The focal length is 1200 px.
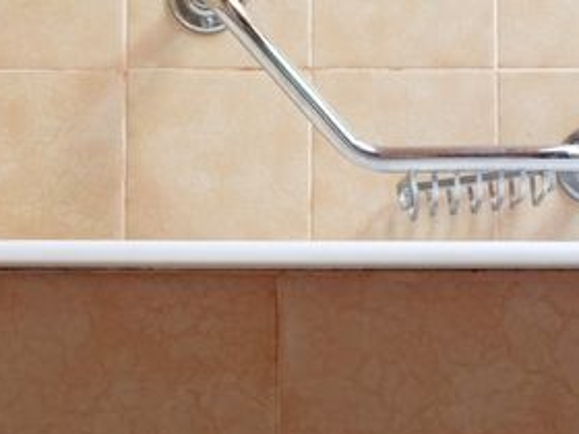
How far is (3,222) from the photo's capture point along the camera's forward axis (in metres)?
1.47

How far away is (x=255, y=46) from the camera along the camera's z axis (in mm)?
1295

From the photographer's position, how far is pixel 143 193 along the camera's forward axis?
4.75 feet

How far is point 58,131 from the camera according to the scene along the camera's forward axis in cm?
146

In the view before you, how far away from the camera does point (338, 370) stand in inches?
26.9

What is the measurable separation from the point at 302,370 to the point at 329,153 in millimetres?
750

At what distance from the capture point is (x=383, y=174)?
4.65 ft

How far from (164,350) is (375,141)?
76 centimetres

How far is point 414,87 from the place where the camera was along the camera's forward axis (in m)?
1.41

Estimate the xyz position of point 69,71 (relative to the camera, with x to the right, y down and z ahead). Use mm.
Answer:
(-261, -174, 1451)

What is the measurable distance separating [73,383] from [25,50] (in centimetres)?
83

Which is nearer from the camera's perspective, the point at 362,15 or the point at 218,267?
the point at 218,267

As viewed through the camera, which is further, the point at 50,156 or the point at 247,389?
the point at 50,156

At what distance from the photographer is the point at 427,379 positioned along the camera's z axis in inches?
26.7

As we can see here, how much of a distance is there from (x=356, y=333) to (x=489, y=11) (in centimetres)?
80

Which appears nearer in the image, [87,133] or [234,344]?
[234,344]

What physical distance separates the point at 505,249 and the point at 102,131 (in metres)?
0.85

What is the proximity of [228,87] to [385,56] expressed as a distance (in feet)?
0.62

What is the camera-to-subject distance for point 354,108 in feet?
4.64

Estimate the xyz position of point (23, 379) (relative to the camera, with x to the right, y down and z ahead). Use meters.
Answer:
(-0.15, 0.09, 0.70)

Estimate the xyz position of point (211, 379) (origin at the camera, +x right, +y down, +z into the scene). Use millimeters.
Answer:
(-43, 91, 688)
